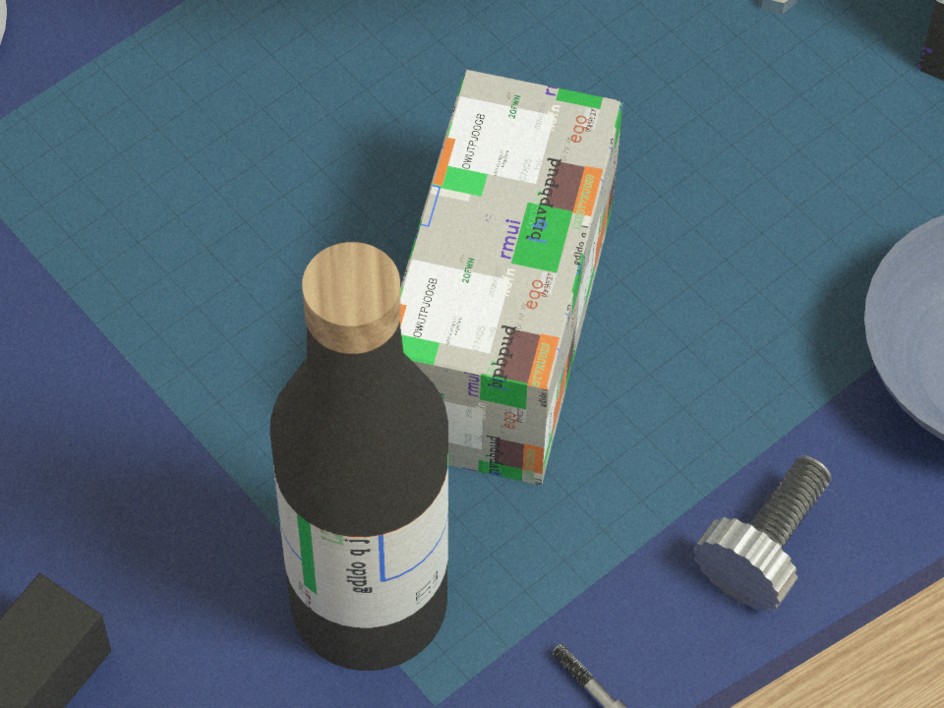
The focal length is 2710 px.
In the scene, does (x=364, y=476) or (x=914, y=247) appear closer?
(x=364, y=476)

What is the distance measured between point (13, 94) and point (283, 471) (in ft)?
1.026

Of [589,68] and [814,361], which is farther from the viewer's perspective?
[589,68]

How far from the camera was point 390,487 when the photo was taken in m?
0.892

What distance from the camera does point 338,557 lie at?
930mm

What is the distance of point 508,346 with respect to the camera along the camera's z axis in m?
0.994

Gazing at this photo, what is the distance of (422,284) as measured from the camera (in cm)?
100.6

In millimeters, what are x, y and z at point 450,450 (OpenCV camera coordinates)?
(-8, 37, 1046)

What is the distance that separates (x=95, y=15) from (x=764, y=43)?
0.942 feet

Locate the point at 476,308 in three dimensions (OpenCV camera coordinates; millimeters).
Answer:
(2, -17, 1002)

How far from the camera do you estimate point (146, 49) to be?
1.155m

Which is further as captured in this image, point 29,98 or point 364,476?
point 29,98

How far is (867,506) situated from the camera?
1.051m

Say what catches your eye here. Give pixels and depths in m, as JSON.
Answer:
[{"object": "bolt", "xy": [760, 542], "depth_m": 1.001}, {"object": "box", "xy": [509, 264], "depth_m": 1.011}]

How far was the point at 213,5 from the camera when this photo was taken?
1.167m

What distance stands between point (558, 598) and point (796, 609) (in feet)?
0.297

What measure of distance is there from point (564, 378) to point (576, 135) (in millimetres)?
94

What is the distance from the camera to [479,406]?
101.0cm
